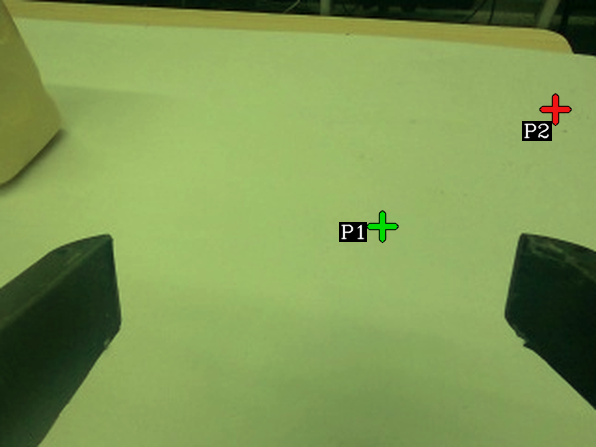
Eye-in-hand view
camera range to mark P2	27.7 centimetres
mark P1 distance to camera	21.1 centimetres
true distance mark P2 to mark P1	16.3 centimetres
